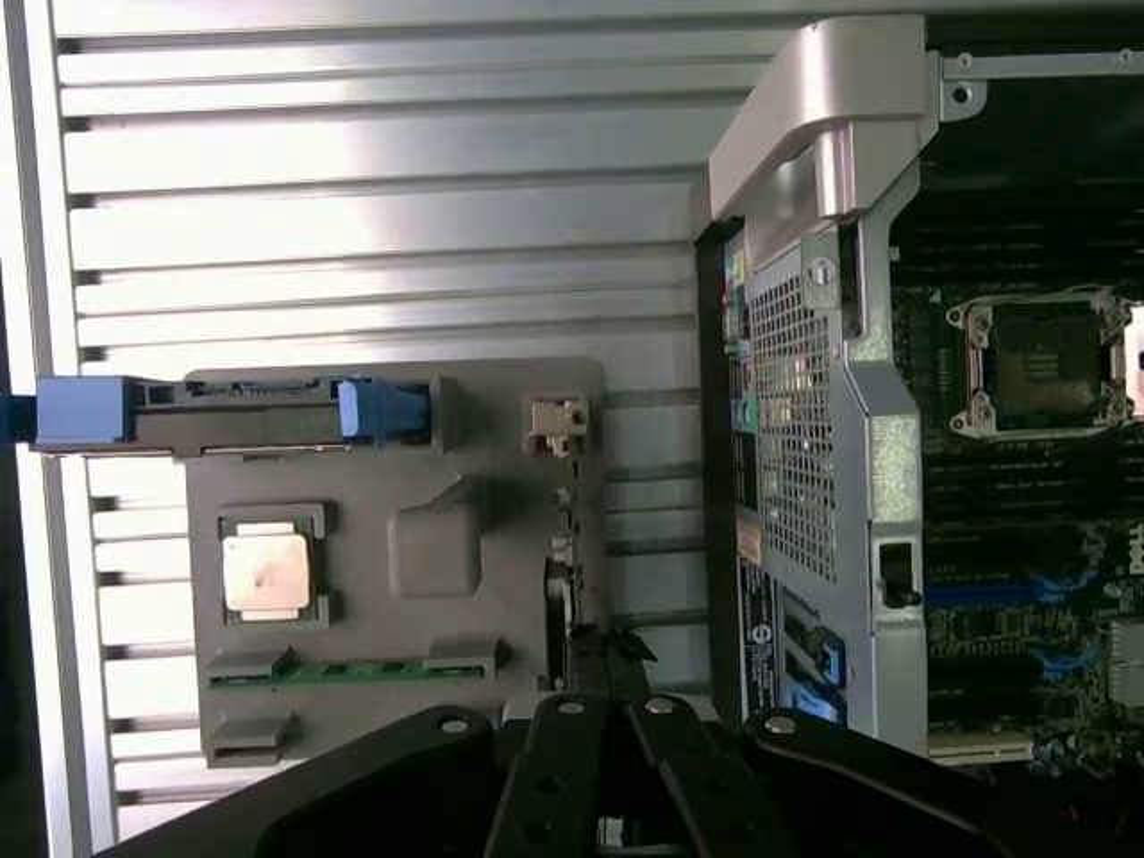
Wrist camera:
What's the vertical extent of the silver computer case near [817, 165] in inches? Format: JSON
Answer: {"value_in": 6.7}
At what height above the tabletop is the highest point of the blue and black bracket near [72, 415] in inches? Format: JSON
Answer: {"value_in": 6.5}
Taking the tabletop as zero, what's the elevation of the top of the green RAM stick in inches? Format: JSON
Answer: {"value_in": 1.3}
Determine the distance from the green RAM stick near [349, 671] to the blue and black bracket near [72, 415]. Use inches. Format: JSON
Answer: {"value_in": 7.7}
